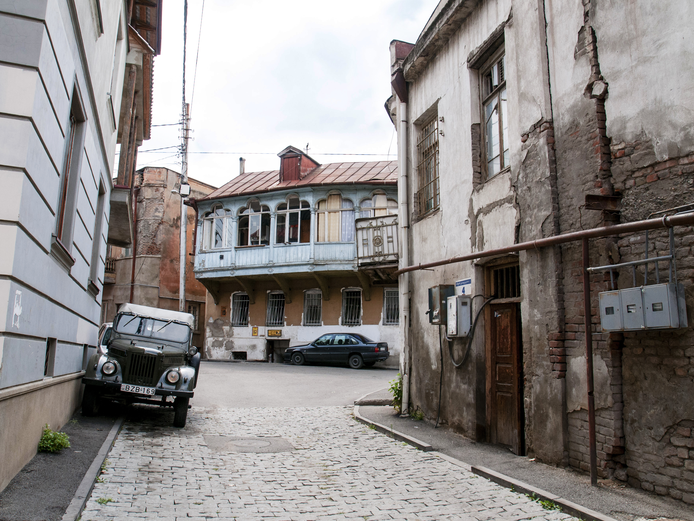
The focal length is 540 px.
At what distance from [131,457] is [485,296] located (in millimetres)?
5415

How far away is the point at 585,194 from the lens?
19.7 ft

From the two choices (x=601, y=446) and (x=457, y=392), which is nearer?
(x=601, y=446)

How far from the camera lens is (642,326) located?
5029 millimetres

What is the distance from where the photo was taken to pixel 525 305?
22.9 feet

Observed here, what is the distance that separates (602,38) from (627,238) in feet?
7.27

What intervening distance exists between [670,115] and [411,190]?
624cm

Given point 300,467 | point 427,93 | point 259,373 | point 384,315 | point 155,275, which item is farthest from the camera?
point 155,275

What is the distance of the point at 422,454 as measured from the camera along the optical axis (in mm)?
7422

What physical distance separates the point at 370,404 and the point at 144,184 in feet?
76.3

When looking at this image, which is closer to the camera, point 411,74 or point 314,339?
point 411,74

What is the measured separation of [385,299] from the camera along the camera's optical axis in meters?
24.2

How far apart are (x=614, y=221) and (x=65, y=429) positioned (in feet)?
24.9

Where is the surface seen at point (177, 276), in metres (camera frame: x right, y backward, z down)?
(-9.64, -30.41, 0.89)

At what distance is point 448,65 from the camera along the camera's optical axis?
9.65 m

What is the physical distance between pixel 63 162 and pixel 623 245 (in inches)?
262

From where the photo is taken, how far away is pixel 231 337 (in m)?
27.3

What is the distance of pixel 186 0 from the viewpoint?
14.2 meters

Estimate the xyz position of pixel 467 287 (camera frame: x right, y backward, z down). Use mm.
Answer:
(1892, -8543, 429)

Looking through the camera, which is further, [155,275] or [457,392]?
[155,275]

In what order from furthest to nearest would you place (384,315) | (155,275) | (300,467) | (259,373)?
(155,275), (384,315), (259,373), (300,467)

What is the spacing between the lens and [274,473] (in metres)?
6.35

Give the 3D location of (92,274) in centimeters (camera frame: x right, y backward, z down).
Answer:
(-480, -1005, 26)
